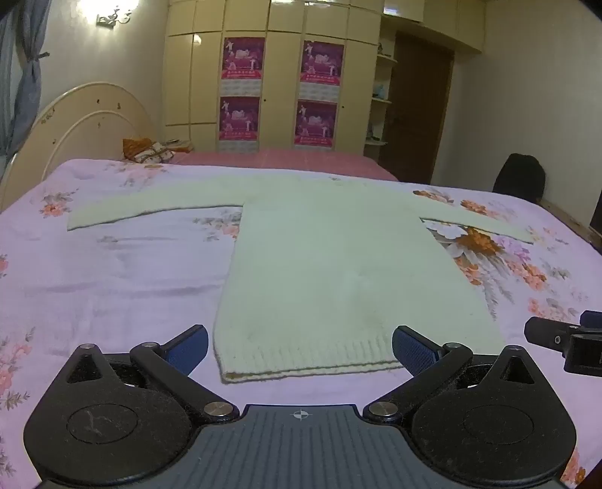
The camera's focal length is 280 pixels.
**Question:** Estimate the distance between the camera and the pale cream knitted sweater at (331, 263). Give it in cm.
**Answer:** 41 cm from the camera.

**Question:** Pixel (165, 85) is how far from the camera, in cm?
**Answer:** Close to 215 cm.

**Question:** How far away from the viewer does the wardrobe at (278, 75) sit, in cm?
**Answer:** About 228 cm from the camera.

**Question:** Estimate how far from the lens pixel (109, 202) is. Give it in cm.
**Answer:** Roughly 51 cm.

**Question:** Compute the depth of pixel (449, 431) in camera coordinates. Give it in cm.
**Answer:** Depth: 5 cm.

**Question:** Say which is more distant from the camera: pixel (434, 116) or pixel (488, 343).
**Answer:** Pixel (434, 116) is further.

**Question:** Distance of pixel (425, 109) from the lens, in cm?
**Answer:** Pixel (425, 109) sits about 303 cm away.

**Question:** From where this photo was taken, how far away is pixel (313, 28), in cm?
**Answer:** 201 cm or so.

